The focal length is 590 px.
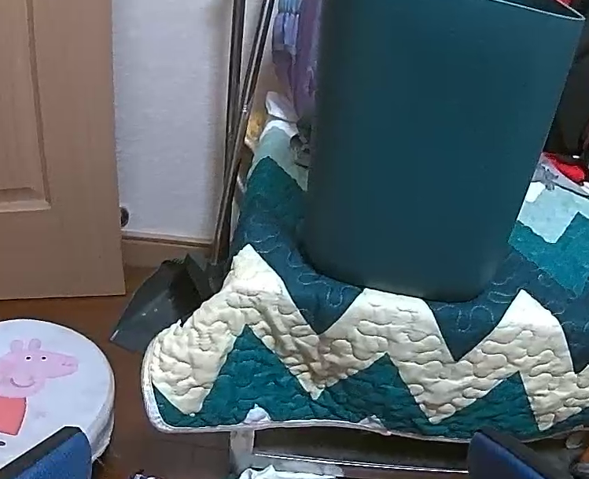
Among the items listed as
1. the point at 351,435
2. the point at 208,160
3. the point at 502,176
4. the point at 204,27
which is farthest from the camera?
the point at 208,160

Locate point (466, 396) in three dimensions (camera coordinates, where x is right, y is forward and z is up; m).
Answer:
(0.187, 0.601, -0.167)

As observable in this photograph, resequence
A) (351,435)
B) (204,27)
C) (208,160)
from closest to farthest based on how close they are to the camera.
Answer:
(351,435), (204,27), (208,160)

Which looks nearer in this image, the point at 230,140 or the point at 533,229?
the point at 533,229

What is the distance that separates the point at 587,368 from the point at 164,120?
0.79 metres

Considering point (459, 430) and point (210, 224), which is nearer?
point (459, 430)

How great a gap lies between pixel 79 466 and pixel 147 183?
1.02 m

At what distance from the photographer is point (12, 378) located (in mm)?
693

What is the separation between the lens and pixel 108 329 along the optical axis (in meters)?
1.04

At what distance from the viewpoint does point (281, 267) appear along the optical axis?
580 mm

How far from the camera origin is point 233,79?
2.935 ft

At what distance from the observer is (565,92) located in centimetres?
81.4

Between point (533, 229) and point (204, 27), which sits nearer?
point (533, 229)

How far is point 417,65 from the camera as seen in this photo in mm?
435

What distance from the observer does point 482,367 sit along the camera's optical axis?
57.9 cm

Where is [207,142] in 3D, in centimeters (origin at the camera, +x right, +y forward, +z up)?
(-15.5, 104.3, 17.5)

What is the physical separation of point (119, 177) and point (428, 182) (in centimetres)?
74.9

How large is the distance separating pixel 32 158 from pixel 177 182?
28.0 centimetres

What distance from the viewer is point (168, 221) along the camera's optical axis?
3.740ft

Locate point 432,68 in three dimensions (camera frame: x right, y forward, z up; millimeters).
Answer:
(106, 434, 133)

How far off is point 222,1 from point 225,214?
36.7cm

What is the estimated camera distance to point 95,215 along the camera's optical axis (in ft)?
3.33

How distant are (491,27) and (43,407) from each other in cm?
63.9
